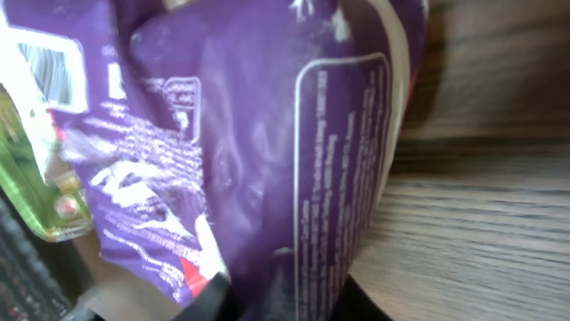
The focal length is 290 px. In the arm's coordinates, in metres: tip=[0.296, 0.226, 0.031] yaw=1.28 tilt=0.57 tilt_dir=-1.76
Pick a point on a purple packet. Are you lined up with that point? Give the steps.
Purple packet: pixel (230, 138)
Where the gripper would land: (335, 200)
Offset right in the picture ≈ -0.002 m
Offset up in the picture ≈ 0.051 m
Picture right, in the arm's axes = (cos(yaw), sin(yaw)) = (cos(1.28), sin(1.28)) = (0.287, 0.958)
Picture up, in the arm's axes = (-sin(yaw), cos(yaw)) = (-0.958, 0.287)
Move = offset right × picture right + offset up × picture up = -0.002 × (0.287, 0.958) + 0.051 × (-0.958, 0.287) = (-0.049, 0.013) m
New position = tip + move = (0.296, 0.226) + (-0.049, 0.013) = (0.247, 0.239) m
Length of the move = √((-0.049)² + 0.013²) = 0.051 m
Lined up (within 0.02 m)? 0.051 ≥ 0.02, so no
